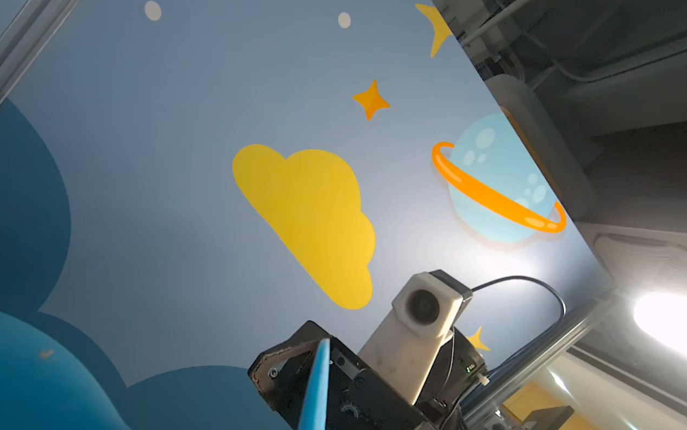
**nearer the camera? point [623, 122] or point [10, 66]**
point [10, 66]

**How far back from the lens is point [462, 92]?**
74.0 cm

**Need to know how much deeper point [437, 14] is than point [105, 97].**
11.6 cm

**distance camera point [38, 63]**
57.6 cm

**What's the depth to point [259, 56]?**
65.4 cm

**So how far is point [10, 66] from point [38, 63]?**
3.8 cm

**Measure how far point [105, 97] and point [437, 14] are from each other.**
56.8 cm

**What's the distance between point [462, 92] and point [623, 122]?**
246.3 cm

